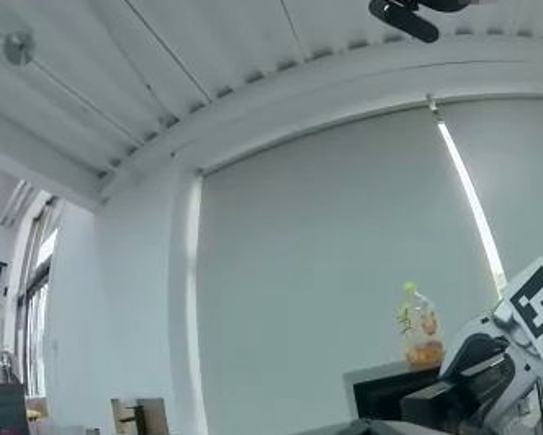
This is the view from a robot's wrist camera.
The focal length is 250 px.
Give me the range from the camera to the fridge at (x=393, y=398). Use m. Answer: Roughly 0.306 meters.
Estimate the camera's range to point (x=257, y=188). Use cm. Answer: Roughly 177.8 centimeters.
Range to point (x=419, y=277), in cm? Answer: Roughly 101.8 centimeters.
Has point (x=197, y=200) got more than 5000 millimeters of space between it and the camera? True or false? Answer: False.
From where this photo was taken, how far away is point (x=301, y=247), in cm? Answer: Roughly 140.6 centimeters.
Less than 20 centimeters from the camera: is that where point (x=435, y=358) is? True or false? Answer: False.
